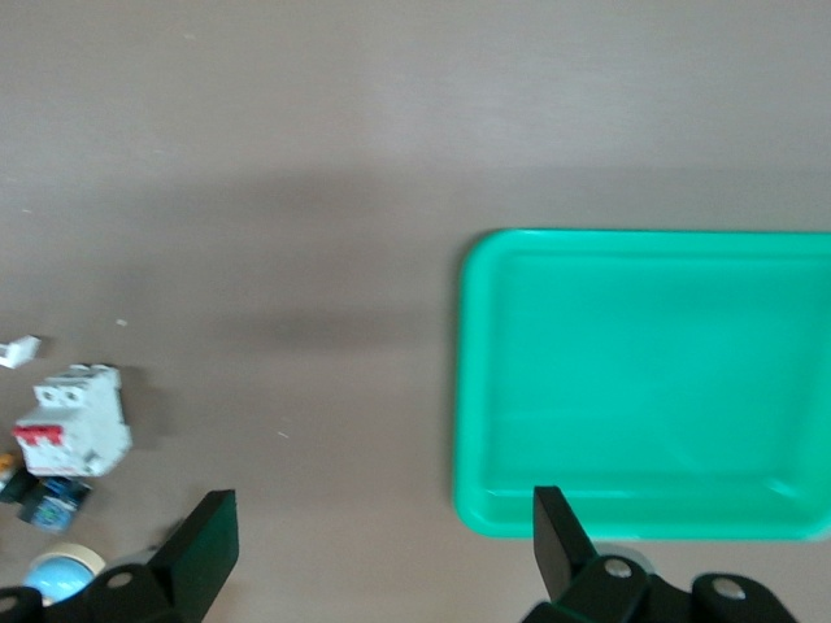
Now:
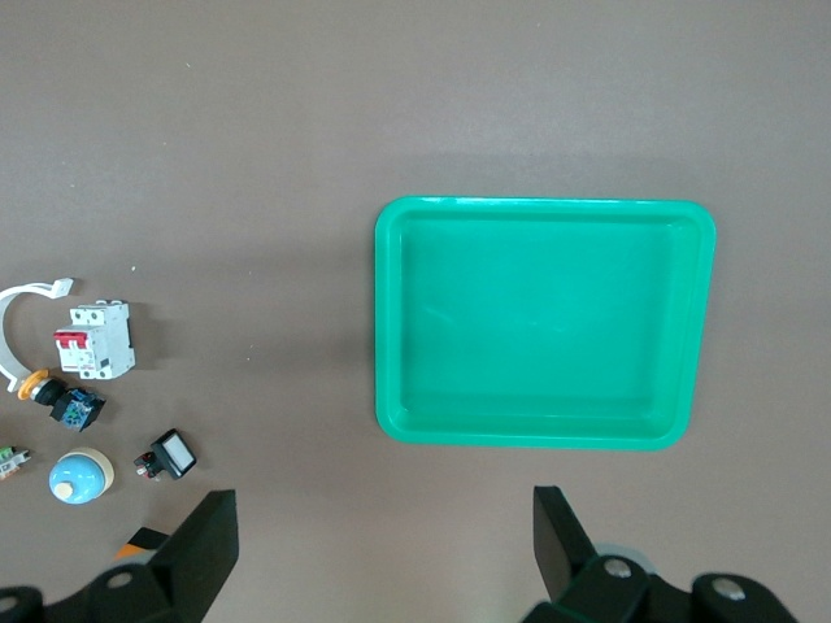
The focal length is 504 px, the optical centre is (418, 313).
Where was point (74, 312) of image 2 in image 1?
[42, 390]
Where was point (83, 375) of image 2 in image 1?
[61, 472]
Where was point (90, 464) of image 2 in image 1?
[75, 568]
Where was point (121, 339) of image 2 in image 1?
[109, 417]
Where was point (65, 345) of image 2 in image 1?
[32, 442]
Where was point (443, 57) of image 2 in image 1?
[562, 28]
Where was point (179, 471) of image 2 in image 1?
hidden
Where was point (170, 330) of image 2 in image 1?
[176, 400]
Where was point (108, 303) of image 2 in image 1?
[88, 369]
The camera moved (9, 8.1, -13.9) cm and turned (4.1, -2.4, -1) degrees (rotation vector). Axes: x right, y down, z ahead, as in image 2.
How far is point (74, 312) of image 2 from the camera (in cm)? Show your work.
Same point in image 1: (42, 390)
Lens distortion: small
Corrected for the turn = (42, 390) rotated by (-4.1, 2.4, 1) degrees = (68, 418)
Parallax in y = 418 − 312 = 106 px
Pixels from centre = 418 − 313 = 105 px
Depth = (focal length × move down − pixels from centre × move ahead) / parallax = (504 × 8.1 − 105 × (-13.9)) / 106 = (4082.4 − (-1459.5)) / 106 = 5541.9 / 106 = 52.3 cm
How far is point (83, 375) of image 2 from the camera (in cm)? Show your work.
Same point in image 1: (61, 472)
Lens distortion: small
Corrected for the turn = (61, 472) rotated by (-4.1, 2.4, 1) degrees = (81, 501)
Parallax in y = 501 − 375 = 126 px
Pixels from centre = 501 − 313 = 188 px
Depth = (focal length × move down − pixels from centre × move ahead) / parallax = (504 × 8.1 − 188 × (-13.9)) / 126 = (4082.4 − (-2613.2)) / 126 = 6695.6 / 126 = 53.1 cm
